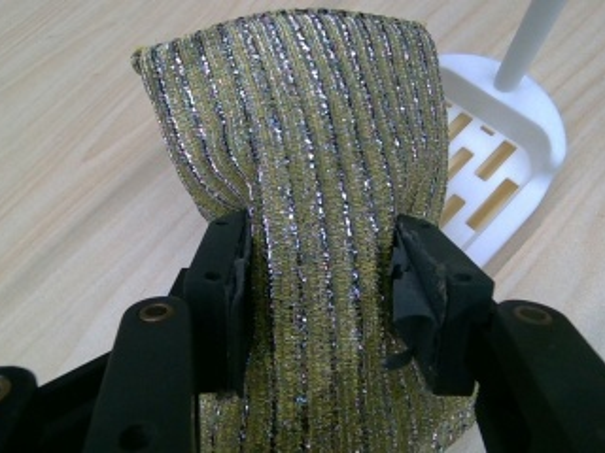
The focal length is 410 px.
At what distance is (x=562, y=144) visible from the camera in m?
0.127

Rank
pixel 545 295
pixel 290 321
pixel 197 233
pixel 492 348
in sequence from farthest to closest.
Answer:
pixel 197 233
pixel 545 295
pixel 290 321
pixel 492 348

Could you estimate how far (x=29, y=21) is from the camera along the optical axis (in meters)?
0.206

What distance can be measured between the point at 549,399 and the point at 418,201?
0.191ft

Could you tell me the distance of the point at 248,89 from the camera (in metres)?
0.095

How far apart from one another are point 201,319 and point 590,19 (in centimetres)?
19.1

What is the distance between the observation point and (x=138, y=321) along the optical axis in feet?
0.213

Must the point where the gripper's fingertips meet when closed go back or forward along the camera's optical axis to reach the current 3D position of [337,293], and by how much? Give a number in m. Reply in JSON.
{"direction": "back", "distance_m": 0.024}

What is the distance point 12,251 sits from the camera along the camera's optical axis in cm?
17.0

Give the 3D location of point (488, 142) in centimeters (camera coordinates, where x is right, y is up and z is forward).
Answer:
(6.4, 2.9, 14.4)

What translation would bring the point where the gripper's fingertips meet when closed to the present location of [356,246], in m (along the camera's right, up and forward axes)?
(0.008, 0.003, -0.021)

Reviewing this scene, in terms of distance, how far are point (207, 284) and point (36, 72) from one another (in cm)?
18.9

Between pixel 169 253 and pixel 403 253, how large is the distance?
10.3 cm

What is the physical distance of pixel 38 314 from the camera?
16.0cm

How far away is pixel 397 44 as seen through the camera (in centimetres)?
10.4

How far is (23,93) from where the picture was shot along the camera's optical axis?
193mm

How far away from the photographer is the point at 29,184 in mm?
178

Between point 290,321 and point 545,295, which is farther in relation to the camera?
point 545,295

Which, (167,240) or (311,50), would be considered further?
(167,240)

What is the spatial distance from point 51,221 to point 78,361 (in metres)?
0.061

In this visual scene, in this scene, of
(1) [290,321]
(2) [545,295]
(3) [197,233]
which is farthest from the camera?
(3) [197,233]

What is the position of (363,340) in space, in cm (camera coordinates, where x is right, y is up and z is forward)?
(1.3, -2.5, 9.0)

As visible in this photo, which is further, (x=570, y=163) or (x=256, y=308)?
(x=570, y=163)

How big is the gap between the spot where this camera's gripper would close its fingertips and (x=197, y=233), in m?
0.067

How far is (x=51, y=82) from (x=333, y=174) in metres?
0.173

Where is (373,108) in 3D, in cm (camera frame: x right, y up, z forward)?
(1.7, 2.8, 9.9)

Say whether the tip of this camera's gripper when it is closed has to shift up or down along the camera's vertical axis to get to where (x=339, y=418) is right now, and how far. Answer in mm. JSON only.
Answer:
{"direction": "down", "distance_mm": 34}
